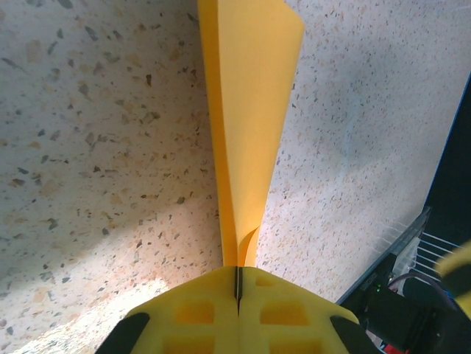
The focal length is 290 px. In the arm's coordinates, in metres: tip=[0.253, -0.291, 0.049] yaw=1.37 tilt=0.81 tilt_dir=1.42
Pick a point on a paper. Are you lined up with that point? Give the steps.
Paper: at (251, 37)
Where the gripper would land, going straight down: (170, 231)
Error right in the image ≈ 0.038 m
Error up in the image ≈ 0.072 m
Image right, in the arm's axes = (cos(yaw), sin(yaw)) = (cos(1.37), sin(1.37)) = (0.199, 0.980)
Image up, in the arm's axes = (-sin(yaw), cos(yaw)) = (-0.980, 0.199)
Move = error right × image right + error up × image up = 0.038 × (0.199, 0.980) + 0.072 × (-0.980, 0.199) = (-0.063, 0.052) m
Goal = tip + move = (0.253, -0.291) + (-0.063, 0.052) = (0.190, -0.239) m
Length of the move = √((-0.063)² + 0.052²) = 0.082 m
Lined up (within 0.02 m)? 0.082 ≥ 0.02, so no
